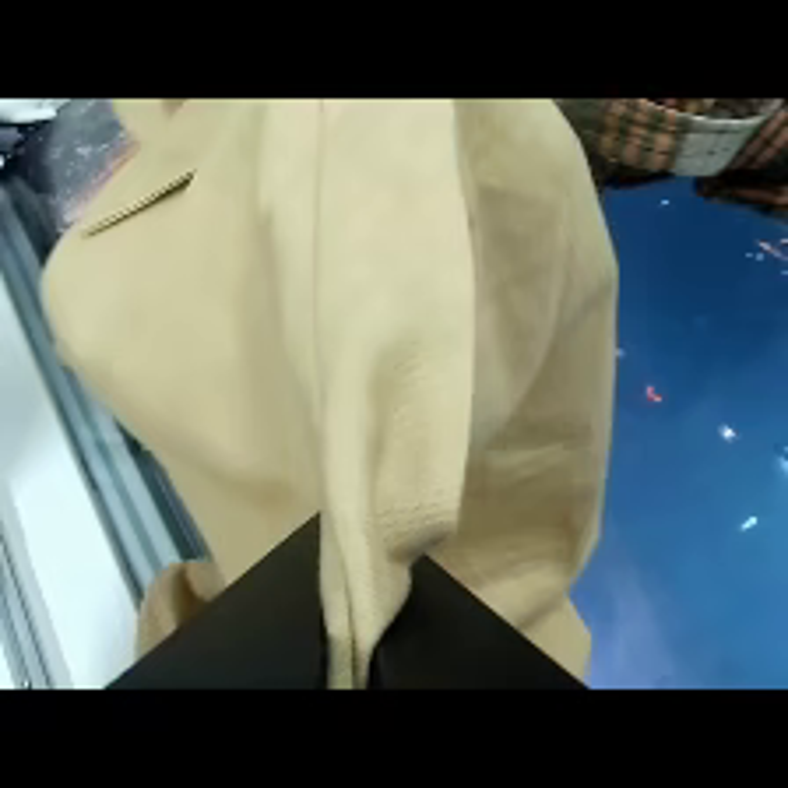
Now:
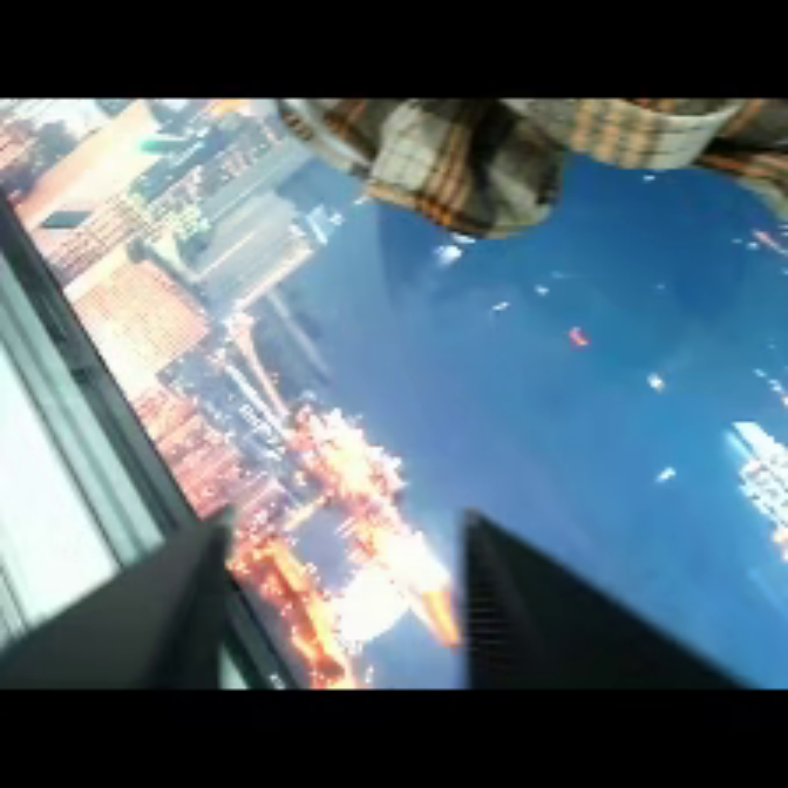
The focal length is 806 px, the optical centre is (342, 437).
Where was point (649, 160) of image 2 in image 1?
[674, 161]
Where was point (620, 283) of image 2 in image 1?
[650, 306]
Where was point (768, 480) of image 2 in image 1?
out of view
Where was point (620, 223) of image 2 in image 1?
[650, 253]
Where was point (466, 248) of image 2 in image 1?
hidden
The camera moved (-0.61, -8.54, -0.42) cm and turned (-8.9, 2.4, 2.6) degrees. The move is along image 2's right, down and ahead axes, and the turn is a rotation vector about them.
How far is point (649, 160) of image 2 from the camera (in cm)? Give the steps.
In image 1: (674, 161)
Lens distortion: small
Without the rotation = (674, 161) rotated by (8.9, -2.4, -2.6) degrees = (640, 3)
Parallax in y = 3 - 160 = -157 px
Pixels from centre = 3 - 437 = -434 px
Depth = (focal length · move down - pixels from centre · move ahead) / parallax = (806 · (-8.54) - (-434) · (-0.42)) / (-157) = (-6883.24 - 182.28) / (-157) = -7065.52 / (-157) = 45.0 cm
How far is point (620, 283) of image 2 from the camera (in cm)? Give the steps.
In image 1: (650, 306)
Lens distortion: small
Without the rotation = (650, 306) rotated by (8.9, -2.4, -2.6) degrees = (614, 162)
Parallax in y = 162 - 283 = -121 px
Pixels from centre = 162 - 437 = -275 px
Depth = (focal length · move down - pixels from centre · move ahead) / parallax = (806 · (-8.54) - (-275) · (-0.42)) / (-121) = (-6883.24 - 115.5) / (-121) = -6998.74 / (-121) = 57.8 cm
